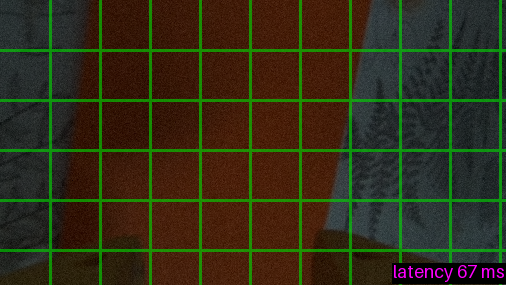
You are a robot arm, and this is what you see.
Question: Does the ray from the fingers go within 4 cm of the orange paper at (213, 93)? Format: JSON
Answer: {"answer": true}

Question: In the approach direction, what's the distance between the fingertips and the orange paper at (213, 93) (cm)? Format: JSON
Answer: {"answer_cm": 3.6}

